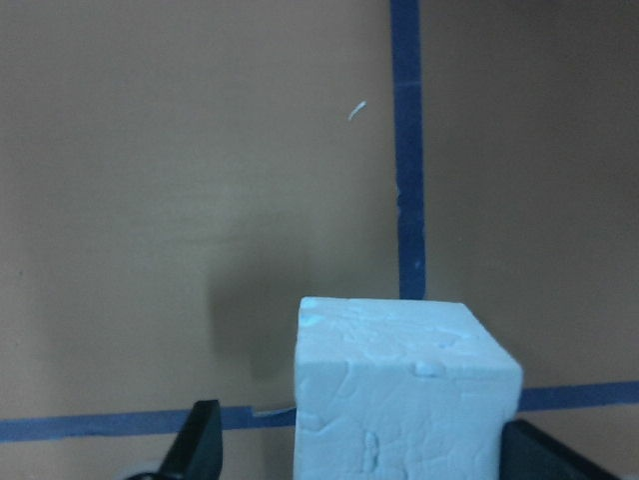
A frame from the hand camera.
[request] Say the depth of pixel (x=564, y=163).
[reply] 6.6in
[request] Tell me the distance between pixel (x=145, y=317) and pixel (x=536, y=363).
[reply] 6.0in
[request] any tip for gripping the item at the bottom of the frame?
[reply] Grip gently by opposite sides
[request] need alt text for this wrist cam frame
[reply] A pale blue block sits near dark gripper fingers on a brownish-grey surface marked with blue lines.
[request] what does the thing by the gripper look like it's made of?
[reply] It looks like foam or a similar light material, with a dented, creased surface.
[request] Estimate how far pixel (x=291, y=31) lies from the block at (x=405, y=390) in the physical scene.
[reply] 4.7in
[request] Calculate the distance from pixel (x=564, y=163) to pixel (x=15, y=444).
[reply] 9.4in
